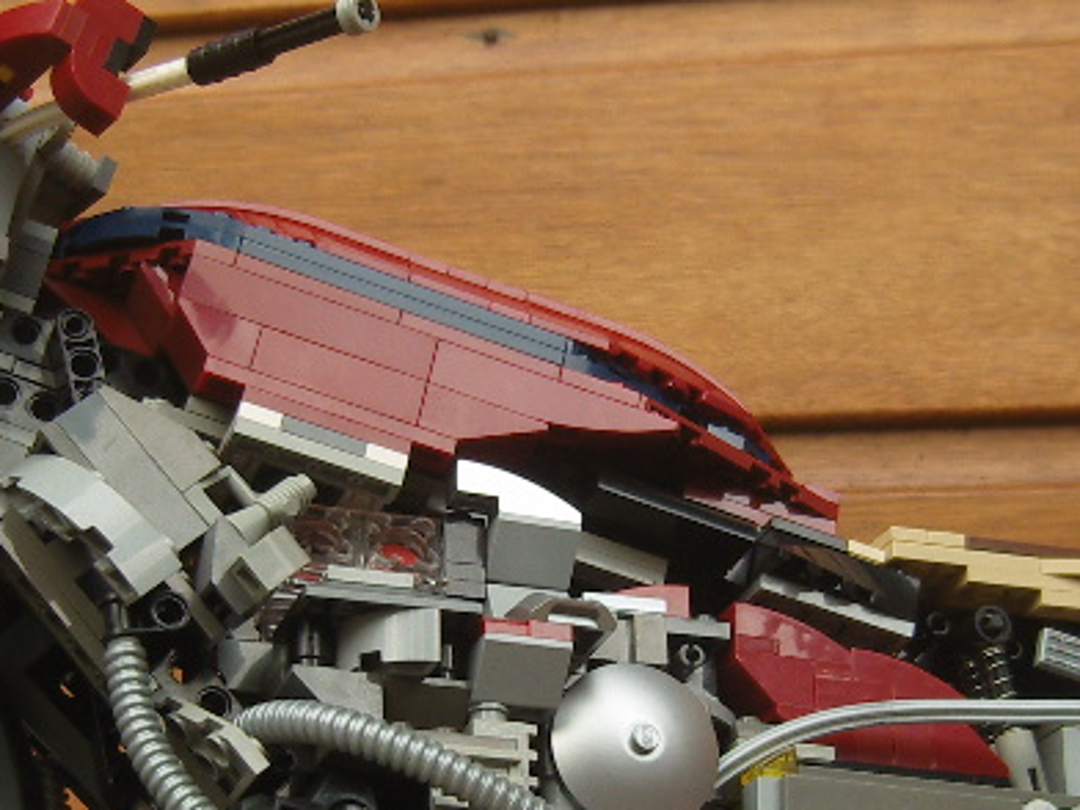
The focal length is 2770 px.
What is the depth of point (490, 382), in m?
0.518
